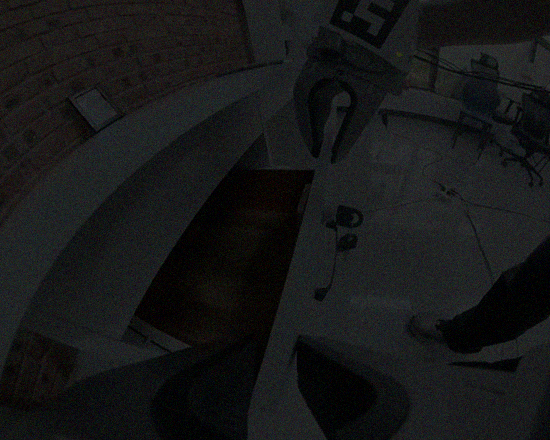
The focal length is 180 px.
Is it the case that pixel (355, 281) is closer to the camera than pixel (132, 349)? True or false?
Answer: False.
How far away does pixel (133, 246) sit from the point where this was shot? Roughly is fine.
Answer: 10 cm.
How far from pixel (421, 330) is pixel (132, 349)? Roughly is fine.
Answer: 82 cm.
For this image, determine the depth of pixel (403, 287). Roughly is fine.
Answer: 65 cm.
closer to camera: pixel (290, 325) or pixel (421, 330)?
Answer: Pixel (290, 325).
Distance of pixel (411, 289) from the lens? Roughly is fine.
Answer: 64 cm.
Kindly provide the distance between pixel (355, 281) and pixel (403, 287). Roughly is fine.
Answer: 21 cm.
